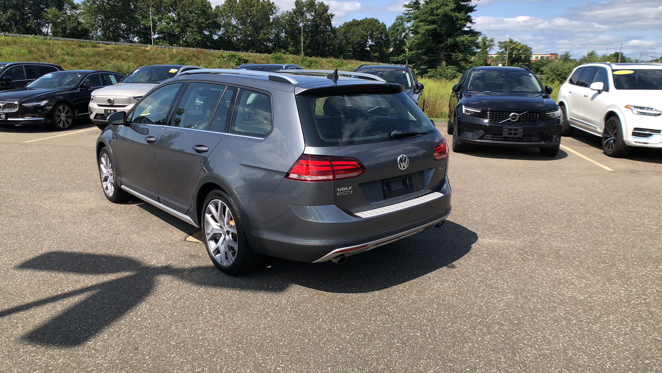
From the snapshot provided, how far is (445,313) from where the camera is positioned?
11.3 feet

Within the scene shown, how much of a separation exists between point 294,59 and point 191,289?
207 ft

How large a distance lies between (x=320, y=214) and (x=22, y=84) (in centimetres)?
1732

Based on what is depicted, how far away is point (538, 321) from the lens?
11.0 ft

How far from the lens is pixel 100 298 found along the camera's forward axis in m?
3.58

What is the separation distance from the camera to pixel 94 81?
14.8 metres

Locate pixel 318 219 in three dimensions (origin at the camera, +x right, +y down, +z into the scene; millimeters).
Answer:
(-88, 237, 3408)

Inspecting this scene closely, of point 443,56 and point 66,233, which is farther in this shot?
point 443,56

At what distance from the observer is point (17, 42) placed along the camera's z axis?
4759cm

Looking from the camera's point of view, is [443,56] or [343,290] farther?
[443,56]

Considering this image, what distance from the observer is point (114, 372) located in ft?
8.91

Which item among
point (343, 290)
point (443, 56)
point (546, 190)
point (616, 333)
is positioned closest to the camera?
point (616, 333)

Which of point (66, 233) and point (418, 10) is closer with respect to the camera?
point (66, 233)

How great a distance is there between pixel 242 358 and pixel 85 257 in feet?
7.54

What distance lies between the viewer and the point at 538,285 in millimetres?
3930

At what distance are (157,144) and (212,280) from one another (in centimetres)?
165

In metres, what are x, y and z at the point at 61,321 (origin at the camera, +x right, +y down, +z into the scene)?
(-1.83, 0.92, 3.23)

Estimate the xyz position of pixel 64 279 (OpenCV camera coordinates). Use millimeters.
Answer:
(-2199, 766, 3908)

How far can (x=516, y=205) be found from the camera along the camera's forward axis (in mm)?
6332

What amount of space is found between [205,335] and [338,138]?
65.2 inches

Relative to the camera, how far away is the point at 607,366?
111 inches

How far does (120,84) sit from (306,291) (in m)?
11.9

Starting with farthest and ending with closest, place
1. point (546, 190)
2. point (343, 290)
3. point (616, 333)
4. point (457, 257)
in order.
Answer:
point (546, 190)
point (457, 257)
point (343, 290)
point (616, 333)
